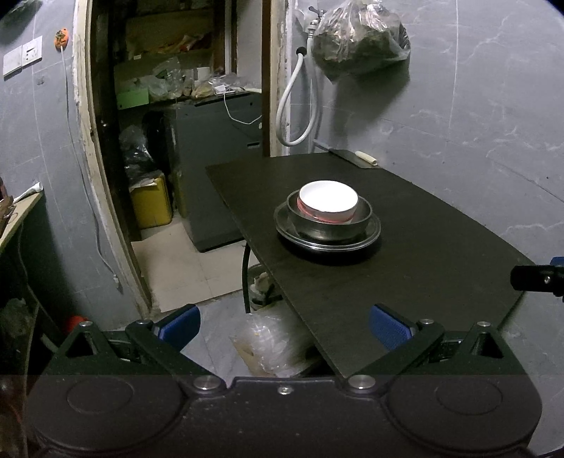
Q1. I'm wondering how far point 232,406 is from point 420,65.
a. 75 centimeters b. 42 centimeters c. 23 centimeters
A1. a

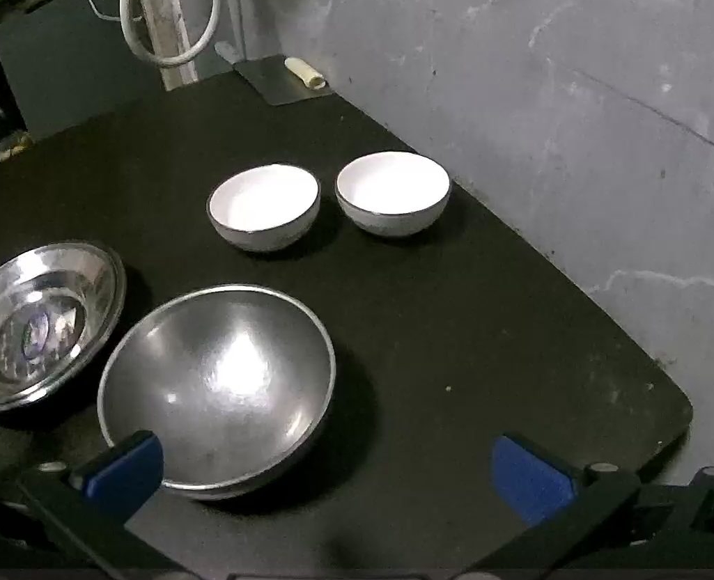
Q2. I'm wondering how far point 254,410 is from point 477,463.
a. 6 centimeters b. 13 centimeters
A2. b

